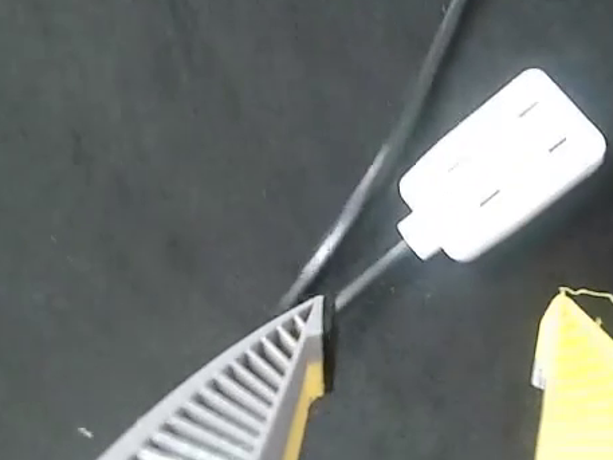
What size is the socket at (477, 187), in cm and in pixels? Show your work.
Actual span ≈ 5.8 cm
Edges: (408, 245), (575, 106)
Span in pixels = √((575 - 408)² + (245 - 106)²) = 217 px
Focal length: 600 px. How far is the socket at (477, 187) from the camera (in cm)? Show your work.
Depth = focal length · actual span / span in pixels = 600 · 5.8 / 217 = 16.0 cm
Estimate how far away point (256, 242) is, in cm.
19.7
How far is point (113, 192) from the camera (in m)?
0.215
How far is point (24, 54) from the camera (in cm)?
23.2
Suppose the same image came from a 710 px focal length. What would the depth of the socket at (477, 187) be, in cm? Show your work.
Depth = focal length · actual span / span in pixels = 710 · 5.8 / 217 = 19.0 cm
